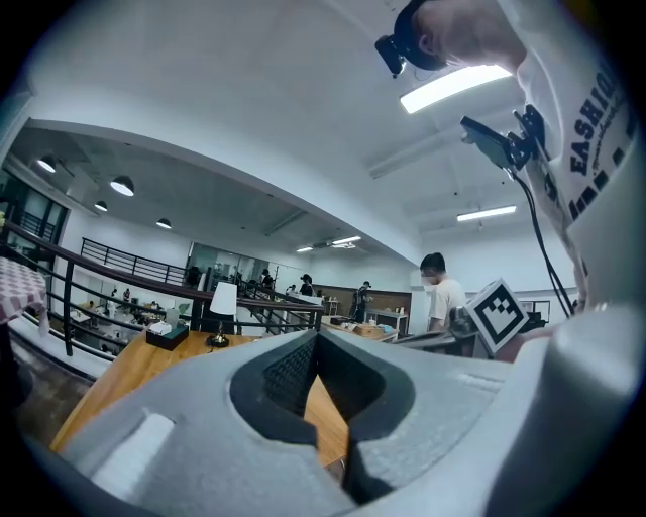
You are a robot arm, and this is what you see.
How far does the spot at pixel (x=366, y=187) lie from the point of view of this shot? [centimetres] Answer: 254.9 centimetres
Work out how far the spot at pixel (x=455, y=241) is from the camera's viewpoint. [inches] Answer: 133.0 inches
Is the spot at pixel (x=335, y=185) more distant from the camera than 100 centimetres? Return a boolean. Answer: True
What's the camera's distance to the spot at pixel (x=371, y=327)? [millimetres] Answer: 1653 millimetres
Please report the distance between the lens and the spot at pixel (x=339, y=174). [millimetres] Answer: 2154 millimetres
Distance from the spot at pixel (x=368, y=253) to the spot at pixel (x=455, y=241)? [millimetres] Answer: 2837 millimetres
